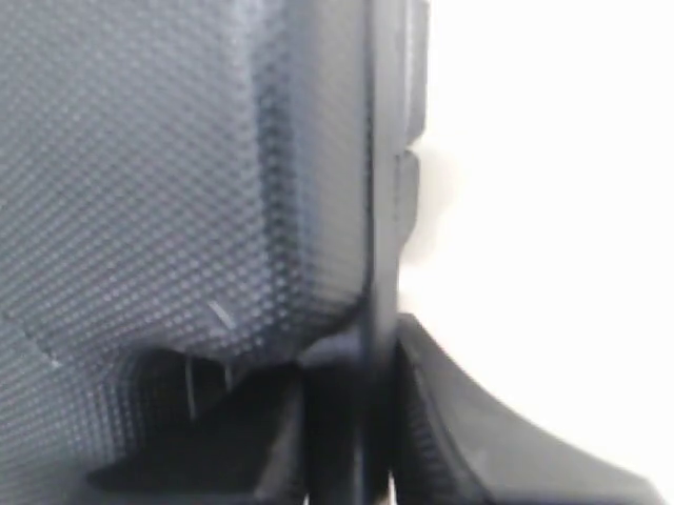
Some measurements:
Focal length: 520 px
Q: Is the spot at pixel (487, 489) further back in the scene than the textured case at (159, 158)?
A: nope
